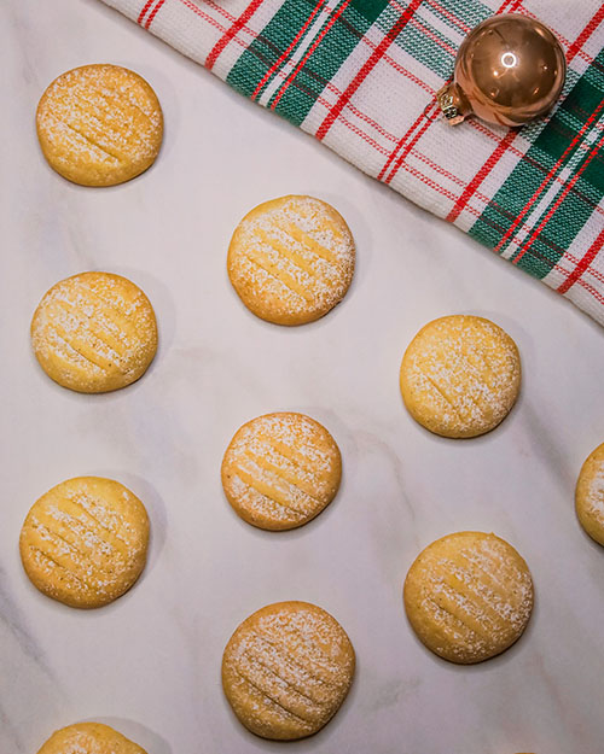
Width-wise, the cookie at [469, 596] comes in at 5 centimetres.
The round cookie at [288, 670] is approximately 5 centimetres in width.
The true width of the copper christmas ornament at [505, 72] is 4 centimetres.
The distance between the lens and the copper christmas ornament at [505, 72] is 42 centimetres.
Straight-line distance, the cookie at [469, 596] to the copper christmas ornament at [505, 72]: 19 centimetres.
